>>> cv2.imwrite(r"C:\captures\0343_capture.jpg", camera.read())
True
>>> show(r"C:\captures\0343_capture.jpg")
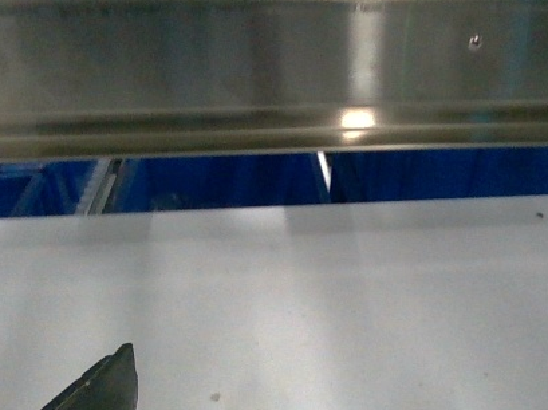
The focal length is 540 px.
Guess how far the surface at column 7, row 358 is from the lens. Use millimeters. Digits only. 335
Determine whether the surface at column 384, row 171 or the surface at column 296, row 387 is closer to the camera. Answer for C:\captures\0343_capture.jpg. surface at column 296, row 387
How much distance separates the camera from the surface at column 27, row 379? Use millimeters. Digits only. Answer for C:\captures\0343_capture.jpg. 323
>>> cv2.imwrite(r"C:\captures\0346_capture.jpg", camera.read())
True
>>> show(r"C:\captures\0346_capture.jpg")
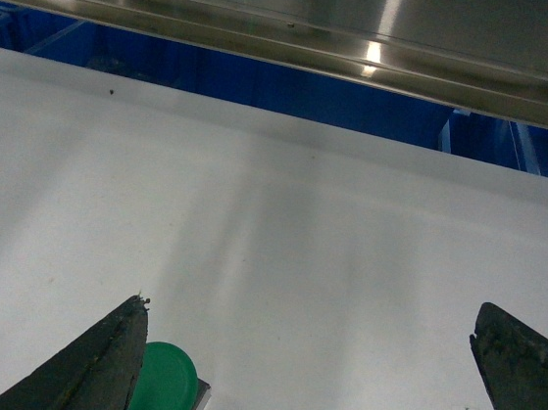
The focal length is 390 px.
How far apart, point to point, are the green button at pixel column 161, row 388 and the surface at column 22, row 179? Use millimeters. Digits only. 237
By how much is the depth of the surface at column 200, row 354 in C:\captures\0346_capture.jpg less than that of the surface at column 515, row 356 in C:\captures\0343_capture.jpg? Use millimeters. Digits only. 87
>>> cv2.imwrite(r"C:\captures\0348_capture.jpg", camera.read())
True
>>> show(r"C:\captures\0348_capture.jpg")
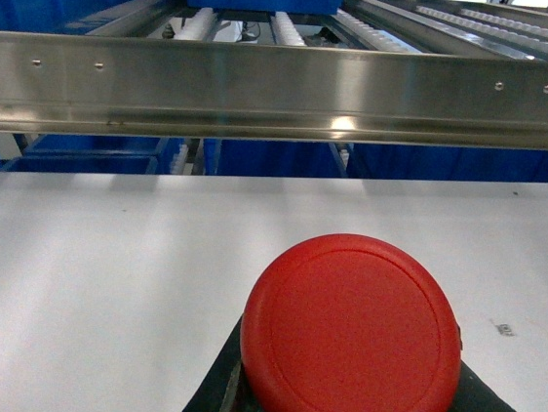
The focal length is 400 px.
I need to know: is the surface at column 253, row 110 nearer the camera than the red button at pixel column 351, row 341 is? No.
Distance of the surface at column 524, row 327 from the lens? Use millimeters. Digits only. 364
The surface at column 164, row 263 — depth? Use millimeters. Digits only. 399
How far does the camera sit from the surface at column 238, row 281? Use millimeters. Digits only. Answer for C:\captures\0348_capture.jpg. 386
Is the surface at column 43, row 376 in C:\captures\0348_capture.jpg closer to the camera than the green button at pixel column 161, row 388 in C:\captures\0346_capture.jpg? No.
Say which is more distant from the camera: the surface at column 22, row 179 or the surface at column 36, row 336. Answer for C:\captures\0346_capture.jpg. surface at column 22, row 179
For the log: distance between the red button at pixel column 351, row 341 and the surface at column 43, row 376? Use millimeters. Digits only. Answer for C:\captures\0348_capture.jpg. 333
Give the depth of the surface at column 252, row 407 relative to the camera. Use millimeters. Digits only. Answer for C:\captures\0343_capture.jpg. 303
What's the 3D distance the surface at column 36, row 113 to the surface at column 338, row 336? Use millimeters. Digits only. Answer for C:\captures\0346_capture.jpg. 324
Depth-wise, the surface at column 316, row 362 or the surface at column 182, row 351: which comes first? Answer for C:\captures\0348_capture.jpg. surface at column 316, row 362
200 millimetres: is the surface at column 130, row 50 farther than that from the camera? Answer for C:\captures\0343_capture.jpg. Yes.
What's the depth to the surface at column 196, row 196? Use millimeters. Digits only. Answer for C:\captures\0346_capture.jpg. 315
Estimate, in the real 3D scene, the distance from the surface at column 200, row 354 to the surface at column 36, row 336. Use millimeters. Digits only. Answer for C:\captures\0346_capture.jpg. 103
